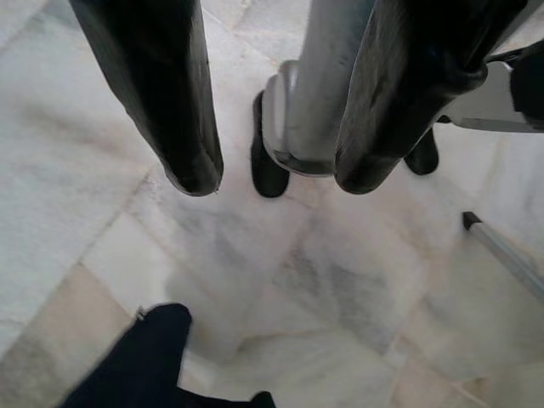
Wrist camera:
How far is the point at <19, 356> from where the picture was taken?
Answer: 21.8 inches
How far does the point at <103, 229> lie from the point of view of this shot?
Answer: 22.8 inches
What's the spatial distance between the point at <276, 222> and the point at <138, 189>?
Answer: 9.8 inches
